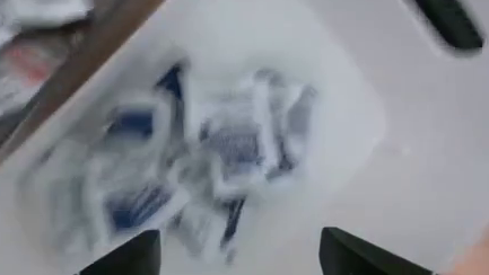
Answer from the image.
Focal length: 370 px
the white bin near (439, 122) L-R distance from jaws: Right: 121 mm.
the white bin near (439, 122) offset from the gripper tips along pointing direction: 104 mm.
